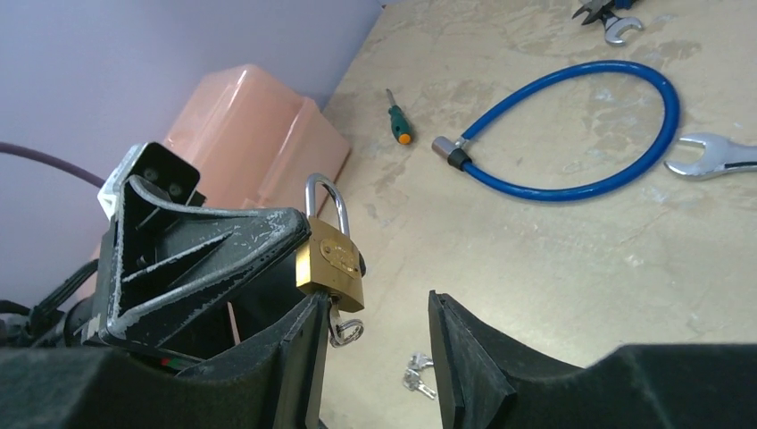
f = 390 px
Prompt: Gripper aimed at the small brass padlock, within 9mm? (Y/N)
Response: N.

Prompt: left or right of the gripper, the tiny silver key located at (x=411, y=380)? Answer in a sentence.
Response: I'd say right.

Prompt: Which direction, left or right, aligns the end effector with the silver wrench located at (x=729, y=156)? Answer in a sentence.
Response: I'd say right.

Prompt: Robot self-check: advance 360mm in gripper direction; still short of the silver wrench located at (x=729, y=156)? (Y/N)
Response: N.

